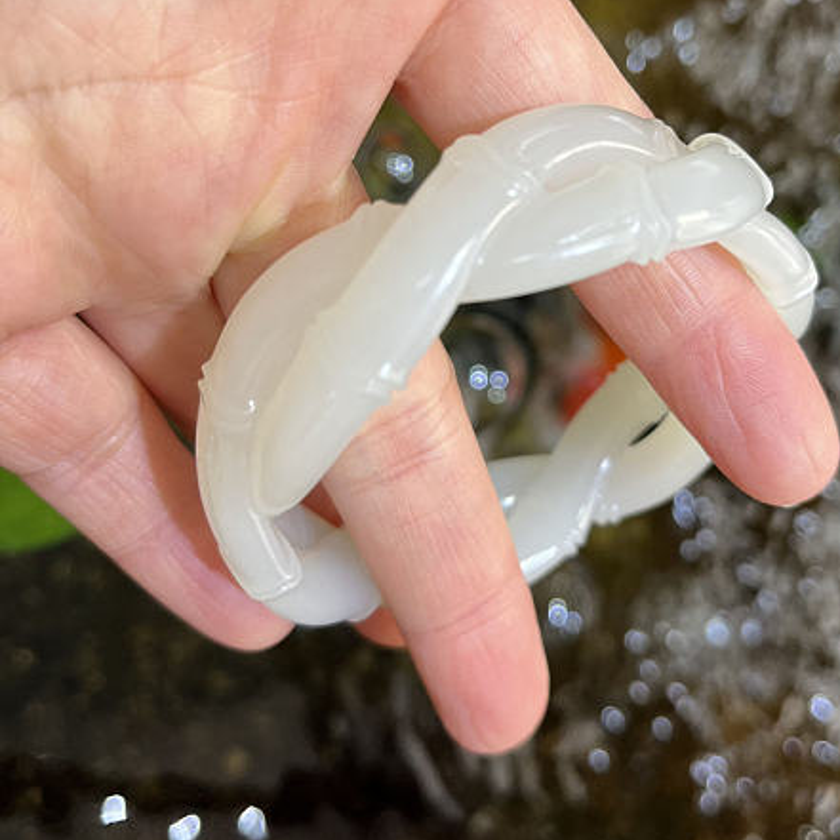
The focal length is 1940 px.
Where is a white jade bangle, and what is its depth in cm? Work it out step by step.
Pixel: (408, 300)
Edges: (208, 511), (745, 157)
Span in pixels = sqrt((745 - 208)^2 + (511 - 157)^2) = 643 px
True span: about 7.0 cm
Distance = focal length * true span / span in pixels = 1940 * 7.0 / 643 = 21.1 cm
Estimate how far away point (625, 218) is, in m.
0.21
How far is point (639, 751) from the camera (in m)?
0.28
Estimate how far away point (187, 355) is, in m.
0.23
